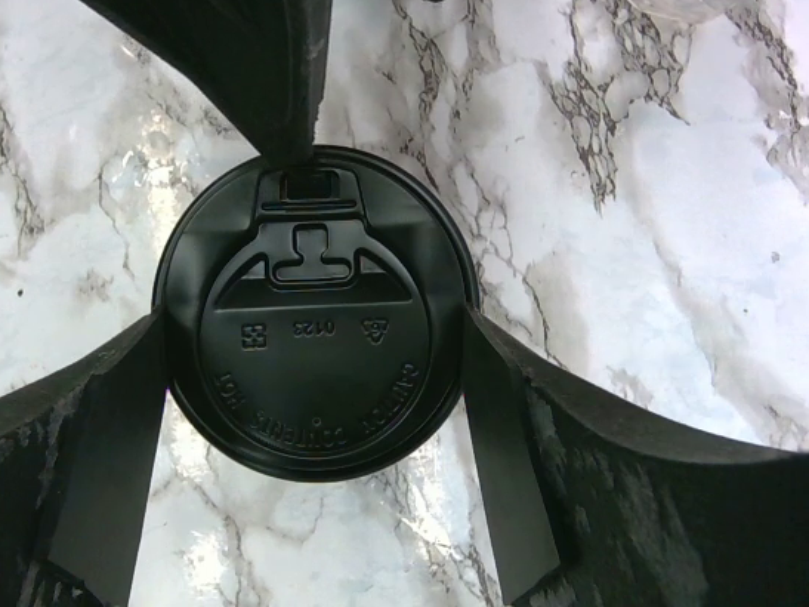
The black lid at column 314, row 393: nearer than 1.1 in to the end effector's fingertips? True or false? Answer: True
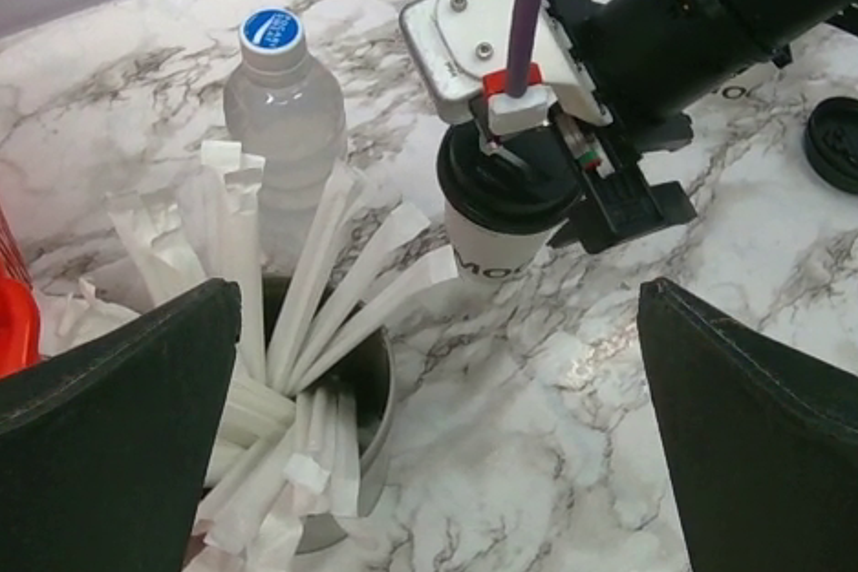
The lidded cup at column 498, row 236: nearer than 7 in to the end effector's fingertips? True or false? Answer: False
